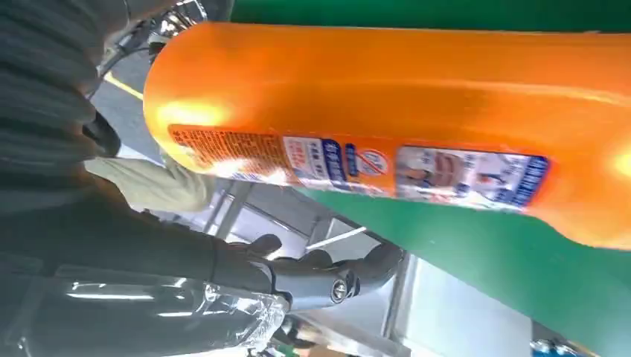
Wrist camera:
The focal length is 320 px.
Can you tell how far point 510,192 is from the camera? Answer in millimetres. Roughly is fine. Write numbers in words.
One hundred fifteen millimetres
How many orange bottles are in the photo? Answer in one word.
One
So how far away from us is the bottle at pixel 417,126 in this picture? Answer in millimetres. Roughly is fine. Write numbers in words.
One hundred ten millimetres
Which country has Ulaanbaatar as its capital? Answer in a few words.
Mongolia
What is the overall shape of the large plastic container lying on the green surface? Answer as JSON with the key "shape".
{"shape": "roughly cylindrical"}
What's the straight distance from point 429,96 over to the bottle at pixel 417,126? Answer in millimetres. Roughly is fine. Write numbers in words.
Eleven millimetres
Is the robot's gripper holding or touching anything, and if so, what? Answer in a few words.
Nothing clearly held
